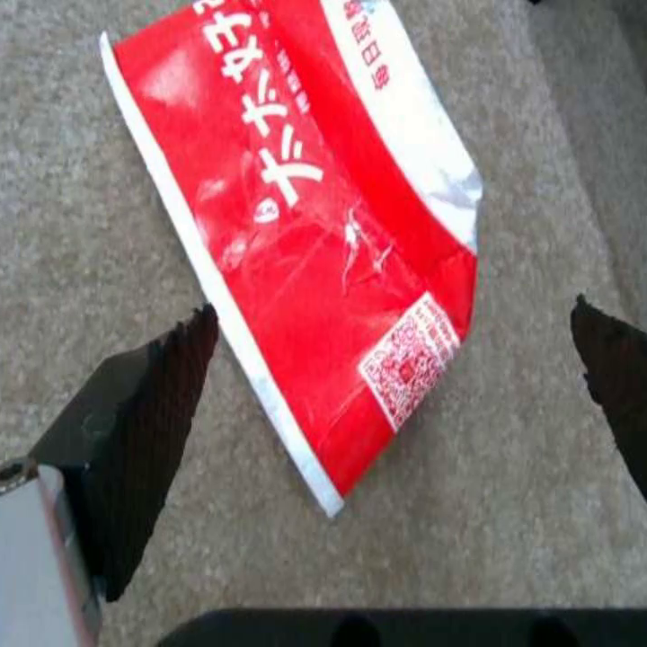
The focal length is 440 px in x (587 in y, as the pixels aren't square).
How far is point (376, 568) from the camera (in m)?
0.165
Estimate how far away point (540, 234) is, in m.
0.261
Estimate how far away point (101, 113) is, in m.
0.176
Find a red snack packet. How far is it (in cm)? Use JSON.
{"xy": [307, 234], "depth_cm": 17.0}
